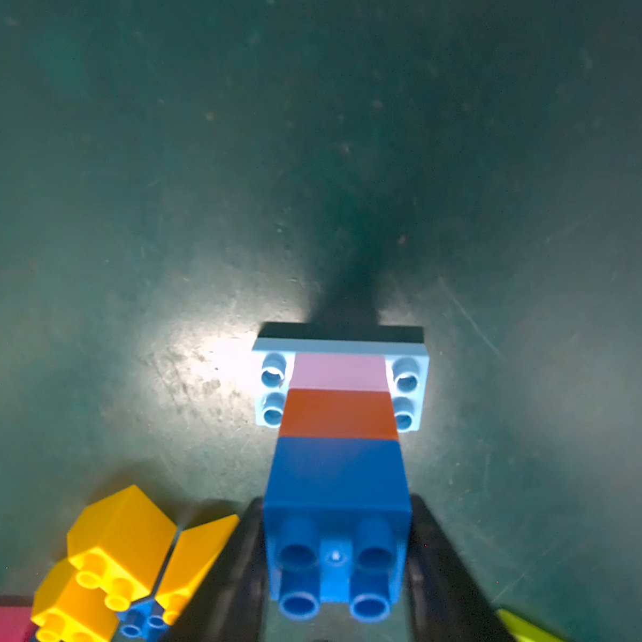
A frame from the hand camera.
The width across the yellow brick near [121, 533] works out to 4.3 cm.
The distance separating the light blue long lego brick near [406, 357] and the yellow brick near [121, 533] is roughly 14.0 cm.
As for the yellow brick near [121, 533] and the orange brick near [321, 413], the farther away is the yellow brick.
